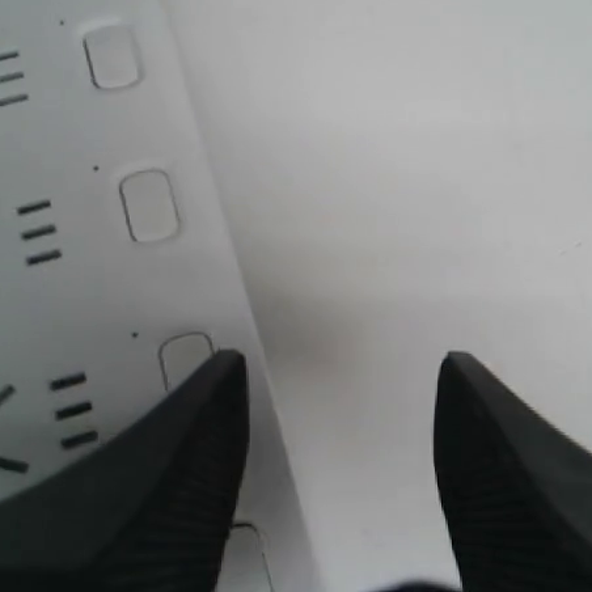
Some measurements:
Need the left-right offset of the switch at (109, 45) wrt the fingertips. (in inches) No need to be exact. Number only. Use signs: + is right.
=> -2
